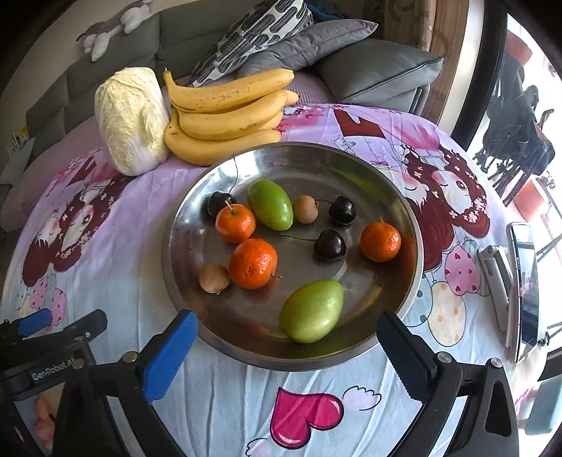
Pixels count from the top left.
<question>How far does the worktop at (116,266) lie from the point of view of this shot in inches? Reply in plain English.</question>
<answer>I'd estimate 7.6 inches.</answer>
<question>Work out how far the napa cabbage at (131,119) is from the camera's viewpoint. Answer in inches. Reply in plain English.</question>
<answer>That's 7.1 inches.</answer>
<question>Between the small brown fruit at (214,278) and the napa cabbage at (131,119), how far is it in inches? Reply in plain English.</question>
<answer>Roughly 8.9 inches in a straight line.</answer>
